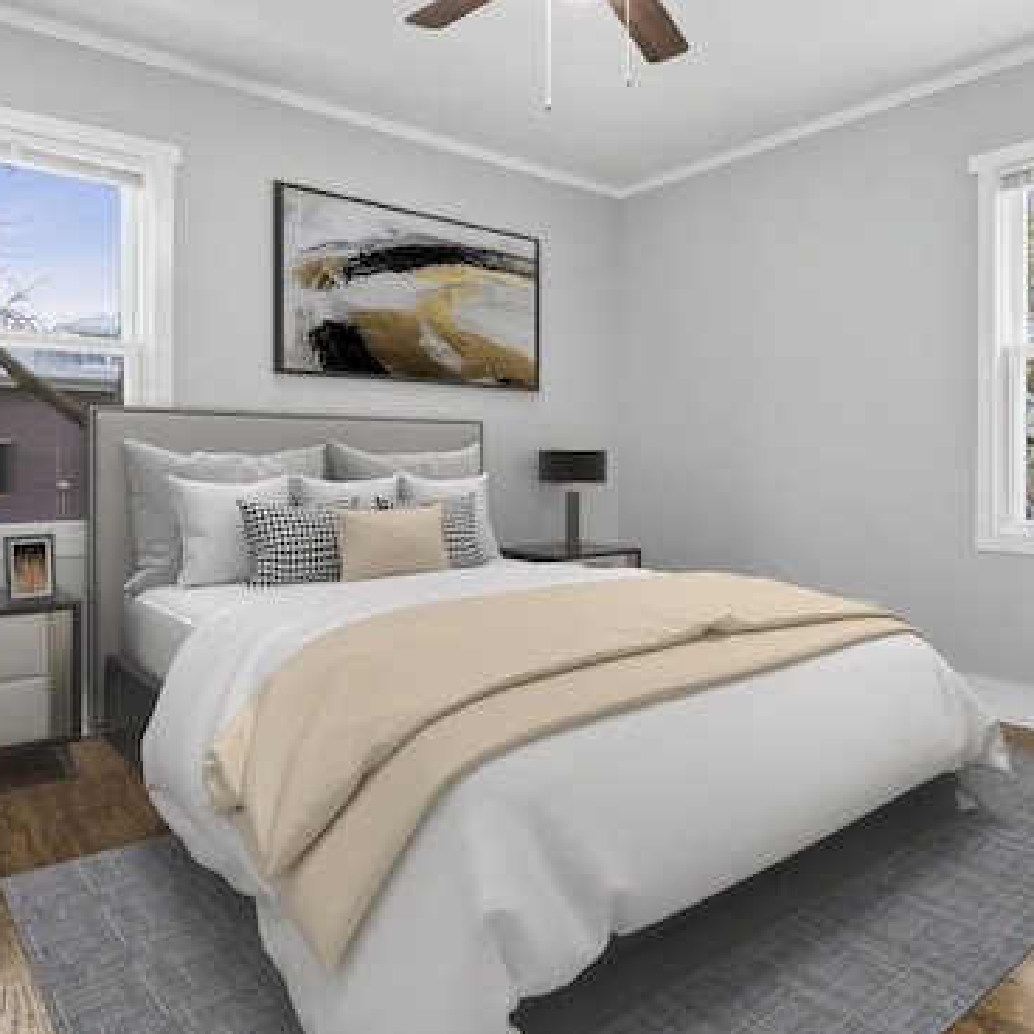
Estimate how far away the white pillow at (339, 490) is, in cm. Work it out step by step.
Edge pixels: (291, 491), (399, 491)
Actual span ≈ 41.2 cm
Apparent span = 399 - 291 = 108 px
Focal length ≈ 870 px
Depth = focal length × actual span / apparent span = 870 × 41.2 / 108 = 331.9 cm
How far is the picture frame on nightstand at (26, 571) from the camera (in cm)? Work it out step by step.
Edge pixels: (28, 534), (28, 600)
Actual span ≈ 22.8 cm
Apparent span = 600 - 534 = 66 px
Depth = focal length × actual span / apparent span = 870 × 22.8 / 66 = 300.5 cm
